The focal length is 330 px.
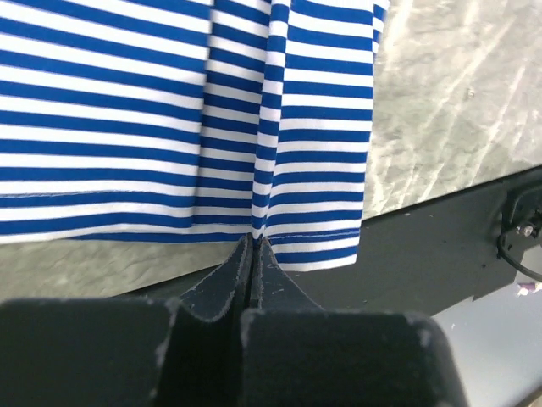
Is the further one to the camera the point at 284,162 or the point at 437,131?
the point at 437,131

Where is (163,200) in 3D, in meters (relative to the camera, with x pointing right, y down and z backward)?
(-0.050, -0.002, -0.154)

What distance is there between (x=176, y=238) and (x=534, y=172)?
1.050 ft

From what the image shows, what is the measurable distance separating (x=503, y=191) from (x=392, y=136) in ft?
0.492

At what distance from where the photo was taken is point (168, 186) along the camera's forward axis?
0.501ft

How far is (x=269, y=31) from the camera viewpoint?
0.478 feet

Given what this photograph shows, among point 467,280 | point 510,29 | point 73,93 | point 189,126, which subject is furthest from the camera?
point 467,280

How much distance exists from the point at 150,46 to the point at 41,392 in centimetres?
13.4

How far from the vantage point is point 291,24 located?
0.149m

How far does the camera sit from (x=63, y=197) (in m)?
0.137

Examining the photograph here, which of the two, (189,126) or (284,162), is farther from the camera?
(284,162)

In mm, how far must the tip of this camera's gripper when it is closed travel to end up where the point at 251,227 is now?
29

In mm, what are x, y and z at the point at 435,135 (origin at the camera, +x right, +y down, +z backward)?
(113, -48, -224)

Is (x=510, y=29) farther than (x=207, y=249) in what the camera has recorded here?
Yes

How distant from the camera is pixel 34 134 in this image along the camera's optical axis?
0.126m

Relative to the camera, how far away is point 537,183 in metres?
0.298

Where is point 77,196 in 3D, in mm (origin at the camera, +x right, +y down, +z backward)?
(-81, -4, -139)

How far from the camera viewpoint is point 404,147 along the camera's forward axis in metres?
0.215

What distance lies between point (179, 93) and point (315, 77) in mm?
65

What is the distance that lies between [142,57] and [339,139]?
0.100 metres

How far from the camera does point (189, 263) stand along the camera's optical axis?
17.7 cm

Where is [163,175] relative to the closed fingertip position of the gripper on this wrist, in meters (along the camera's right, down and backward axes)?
(-0.042, -0.032, -0.001)

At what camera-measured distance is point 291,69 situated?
15.5 centimetres

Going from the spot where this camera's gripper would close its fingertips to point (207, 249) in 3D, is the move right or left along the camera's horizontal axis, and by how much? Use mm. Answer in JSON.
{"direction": "left", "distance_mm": 27}

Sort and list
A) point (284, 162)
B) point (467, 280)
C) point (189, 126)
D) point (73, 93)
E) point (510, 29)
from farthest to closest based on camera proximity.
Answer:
1. point (467, 280)
2. point (510, 29)
3. point (284, 162)
4. point (189, 126)
5. point (73, 93)

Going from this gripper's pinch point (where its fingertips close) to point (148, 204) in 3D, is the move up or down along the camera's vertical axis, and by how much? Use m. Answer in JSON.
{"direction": "up", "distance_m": 0.018}
